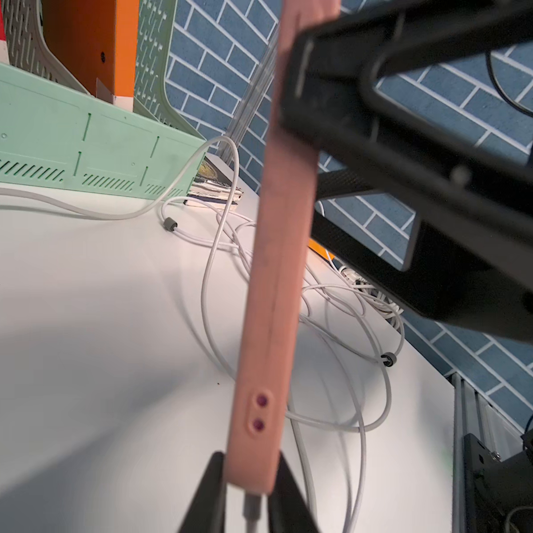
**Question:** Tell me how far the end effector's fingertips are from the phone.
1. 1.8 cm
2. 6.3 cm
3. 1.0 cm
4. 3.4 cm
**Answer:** 2. 6.3 cm

